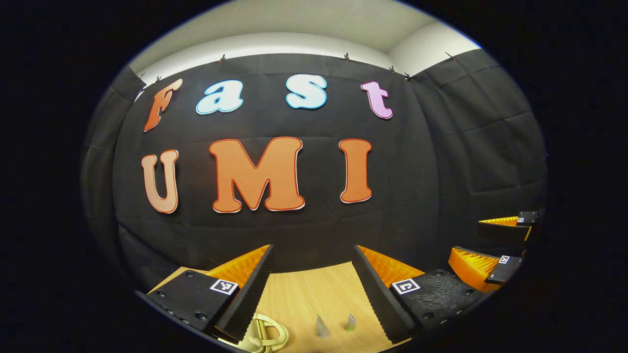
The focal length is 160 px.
### What's the straight distance from the light wood-grain table at pixel (314, 289) over to the spot at (443, 174)? No need to be exact. Use a full sentence.
The segment joining the light wood-grain table at pixel (314, 289) and the spot at (443, 174) has a length of 1124 mm.

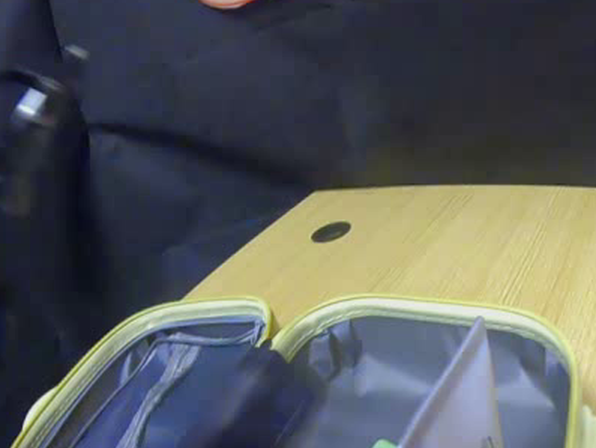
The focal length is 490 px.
### What's the straight distance from the spot at (353, 349) over to the spot at (515, 328)? No need to be exact. Use a full sentence.
The segment joining the spot at (353, 349) and the spot at (515, 328) has a length of 122 mm.

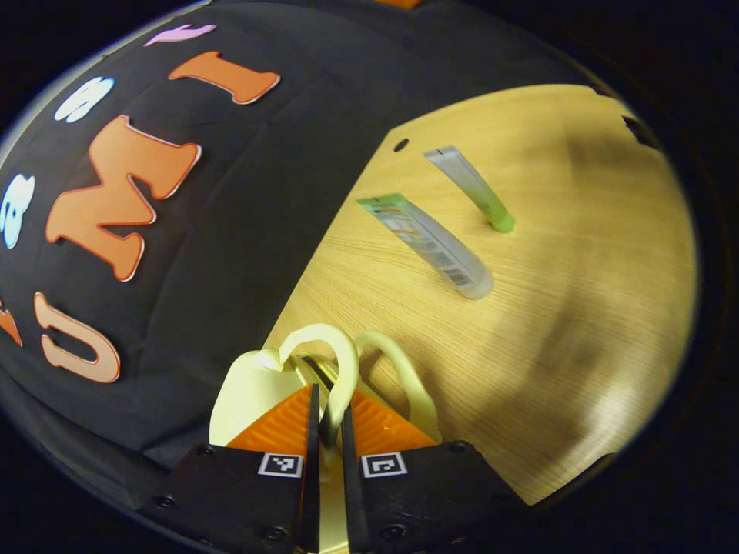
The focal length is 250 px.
### What's the straight distance from the spot at (156, 290) over to the spot at (120, 290)? No need to be exact. Use a full sentence.
The segment joining the spot at (156, 290) and the spot at (120, 290) has a length of 109 mm.

